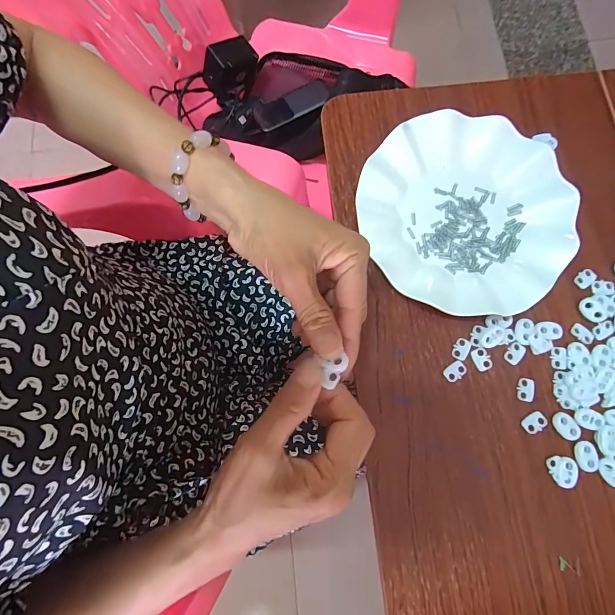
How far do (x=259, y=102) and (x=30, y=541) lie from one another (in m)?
0.633

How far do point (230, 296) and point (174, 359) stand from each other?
0.412ft

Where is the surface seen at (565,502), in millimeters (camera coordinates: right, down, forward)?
(200, 152, 283)

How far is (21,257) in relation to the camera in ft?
0.594

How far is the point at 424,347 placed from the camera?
0.315 metres

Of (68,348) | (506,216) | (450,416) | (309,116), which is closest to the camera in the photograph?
(68,348)

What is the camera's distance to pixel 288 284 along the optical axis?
0.212 metres

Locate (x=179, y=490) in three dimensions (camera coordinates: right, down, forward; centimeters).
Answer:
(-11.7, 16.8, 33.3)

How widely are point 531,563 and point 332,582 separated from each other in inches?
23.47

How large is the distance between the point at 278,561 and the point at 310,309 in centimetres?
73.7

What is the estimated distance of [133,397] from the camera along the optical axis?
0.261 metres

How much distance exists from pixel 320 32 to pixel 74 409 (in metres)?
0.733

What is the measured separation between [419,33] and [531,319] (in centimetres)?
95.7

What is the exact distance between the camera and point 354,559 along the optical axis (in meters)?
0.734

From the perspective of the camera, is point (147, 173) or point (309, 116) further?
point (309, 116)

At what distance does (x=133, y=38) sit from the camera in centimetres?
50.5

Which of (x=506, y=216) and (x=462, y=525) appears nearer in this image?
(x=462, y=525)

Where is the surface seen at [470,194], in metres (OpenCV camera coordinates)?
(0.152, -0.106, 0.339)

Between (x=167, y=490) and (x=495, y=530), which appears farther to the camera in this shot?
(x=167, y=490)

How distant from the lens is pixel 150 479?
31.3 centimetres

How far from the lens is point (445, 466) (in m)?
0.292

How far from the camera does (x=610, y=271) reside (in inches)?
12.86

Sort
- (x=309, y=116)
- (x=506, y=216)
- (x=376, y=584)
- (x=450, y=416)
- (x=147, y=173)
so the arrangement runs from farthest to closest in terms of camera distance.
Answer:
(x=376, y=584) > (x=309, y=116) > (x=506, y=216) > (x=450, y=416) > (x=147, y=173)
